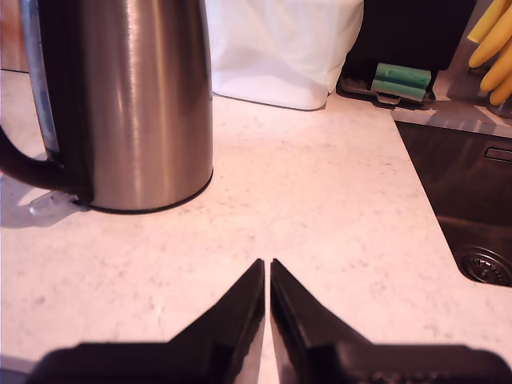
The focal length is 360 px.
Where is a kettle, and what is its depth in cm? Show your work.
Pixel: (128, 104)
Edge pixels: (35, 106), (212, 106)
Span in the image = 212 - 35 = 177 px
Real span ~ 14.6 cm
Distance from the camera = focal length * real span / span in the image = 360 * 14.6 / 177 = 29.7 cm
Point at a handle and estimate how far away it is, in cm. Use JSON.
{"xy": [24, 164], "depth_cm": 26.7}
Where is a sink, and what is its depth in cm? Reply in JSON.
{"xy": [472, 200], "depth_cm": 74.9}
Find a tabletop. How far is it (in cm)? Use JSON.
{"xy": [320, 208], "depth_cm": 38.4}
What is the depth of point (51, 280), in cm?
27.0
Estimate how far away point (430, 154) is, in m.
0.708
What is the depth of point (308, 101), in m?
0.593
